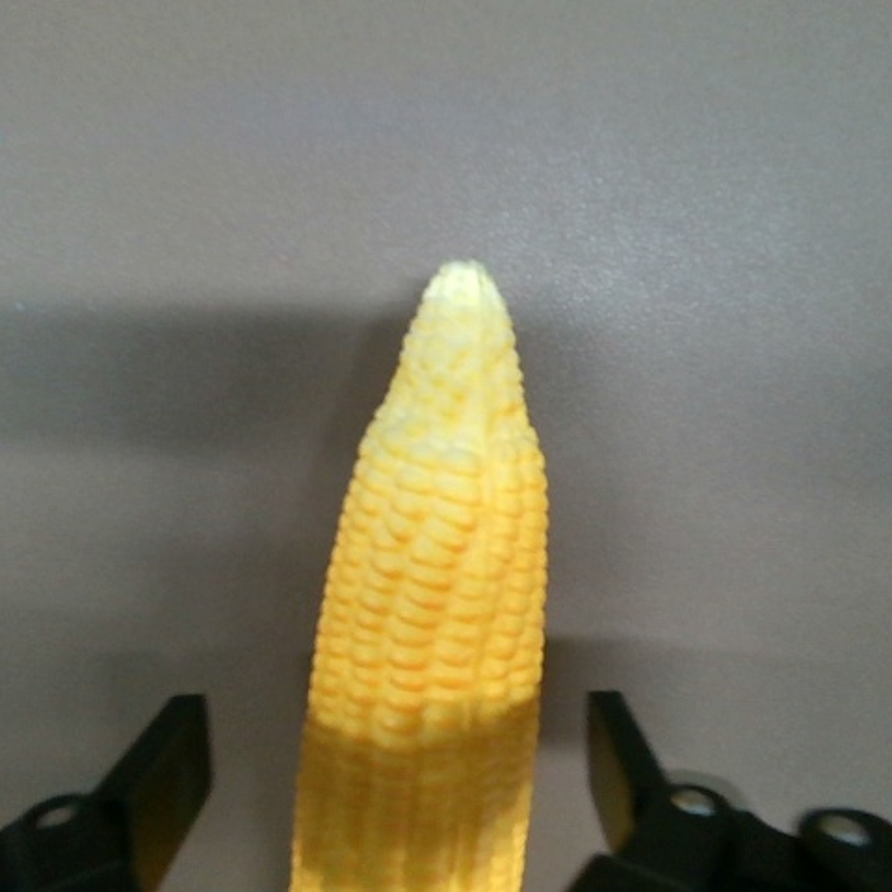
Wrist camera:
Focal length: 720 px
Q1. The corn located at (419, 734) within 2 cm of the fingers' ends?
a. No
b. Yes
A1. a

